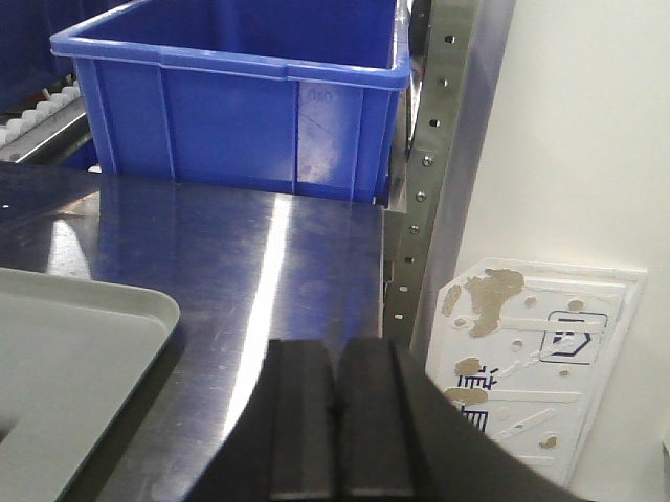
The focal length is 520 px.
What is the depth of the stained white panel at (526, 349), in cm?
88.7
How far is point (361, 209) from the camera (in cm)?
53.1
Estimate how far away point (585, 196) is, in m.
0.733
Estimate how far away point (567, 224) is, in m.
0.754
